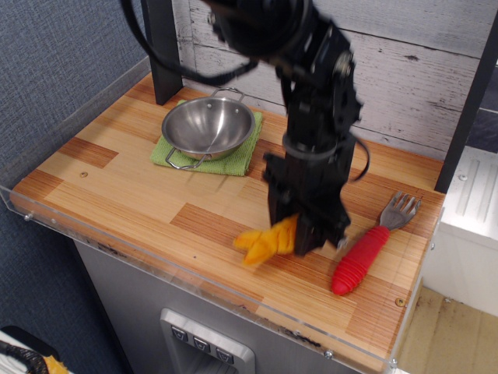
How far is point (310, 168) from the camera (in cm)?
34.5
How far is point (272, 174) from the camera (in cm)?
41.4
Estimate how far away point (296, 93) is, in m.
0.341
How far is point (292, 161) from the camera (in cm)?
35.8
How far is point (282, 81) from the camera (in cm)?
32.0
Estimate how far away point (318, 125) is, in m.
0.319
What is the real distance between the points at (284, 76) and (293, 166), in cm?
7.2
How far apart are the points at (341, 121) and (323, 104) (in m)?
0.018
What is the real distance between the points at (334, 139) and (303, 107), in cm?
4.2
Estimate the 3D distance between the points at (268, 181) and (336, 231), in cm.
8.7
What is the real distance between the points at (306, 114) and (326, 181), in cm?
6.8
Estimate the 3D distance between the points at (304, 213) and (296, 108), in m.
0.098
